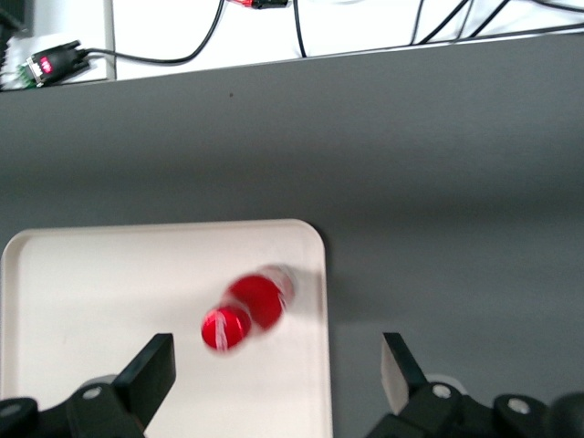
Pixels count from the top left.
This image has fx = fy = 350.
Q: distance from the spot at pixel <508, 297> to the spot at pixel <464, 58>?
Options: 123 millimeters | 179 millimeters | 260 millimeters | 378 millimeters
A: 260 millimeters
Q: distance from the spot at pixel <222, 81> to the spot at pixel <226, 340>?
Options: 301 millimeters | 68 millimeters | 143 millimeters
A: 301 millimeters
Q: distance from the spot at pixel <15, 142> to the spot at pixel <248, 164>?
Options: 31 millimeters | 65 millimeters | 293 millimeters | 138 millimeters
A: 293 millimeters
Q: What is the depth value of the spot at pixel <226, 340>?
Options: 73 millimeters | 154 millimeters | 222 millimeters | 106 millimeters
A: 222 millimeters
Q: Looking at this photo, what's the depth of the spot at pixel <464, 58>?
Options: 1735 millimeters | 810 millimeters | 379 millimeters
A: 379 millimeters
